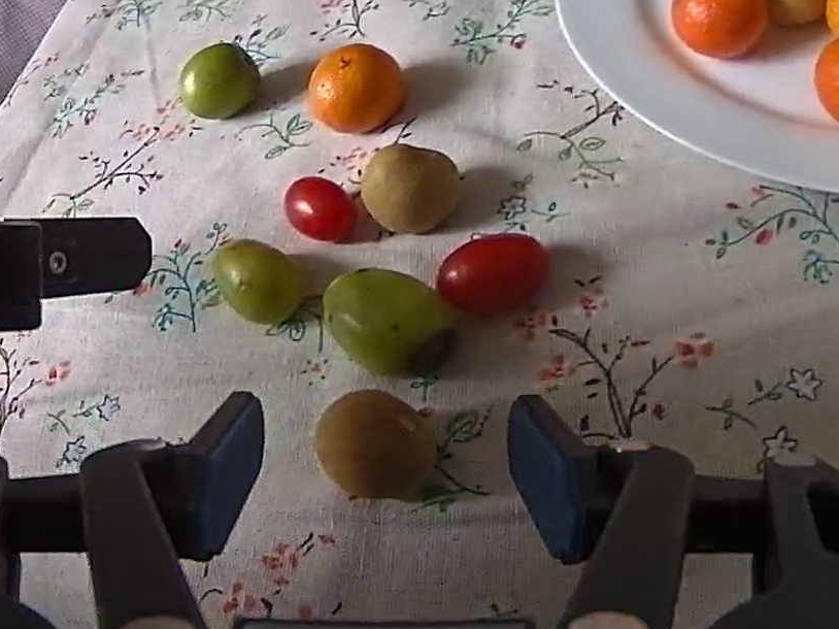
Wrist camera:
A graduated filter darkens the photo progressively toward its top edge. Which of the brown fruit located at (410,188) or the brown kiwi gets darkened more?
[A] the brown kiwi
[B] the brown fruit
[B] the brown fruit
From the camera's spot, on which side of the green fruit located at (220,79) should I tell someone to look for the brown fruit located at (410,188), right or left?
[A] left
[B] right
[B] right
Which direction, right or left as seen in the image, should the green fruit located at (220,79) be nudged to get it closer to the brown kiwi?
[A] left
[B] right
[B] right
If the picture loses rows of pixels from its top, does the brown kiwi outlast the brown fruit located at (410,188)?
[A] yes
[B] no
[A] yes
